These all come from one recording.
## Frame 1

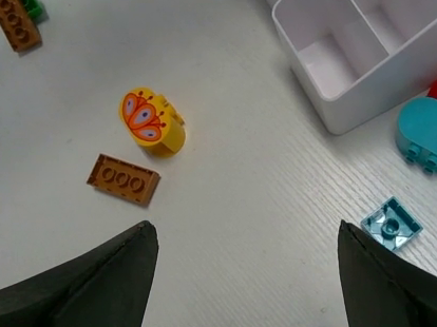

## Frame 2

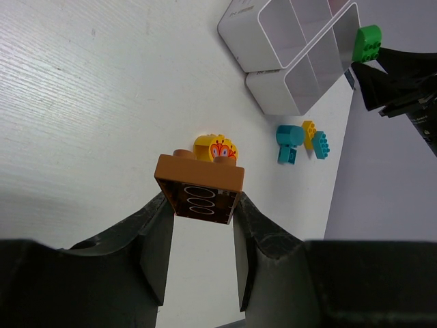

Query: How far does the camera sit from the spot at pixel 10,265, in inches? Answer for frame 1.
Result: 16.2 inches
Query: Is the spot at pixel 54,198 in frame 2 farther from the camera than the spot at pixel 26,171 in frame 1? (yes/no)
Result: No
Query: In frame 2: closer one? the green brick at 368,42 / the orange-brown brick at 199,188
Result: The orange-brown brick
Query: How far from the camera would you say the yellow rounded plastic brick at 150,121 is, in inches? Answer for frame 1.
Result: 14.7 inches
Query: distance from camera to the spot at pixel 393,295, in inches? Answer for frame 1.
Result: 3.3 inches
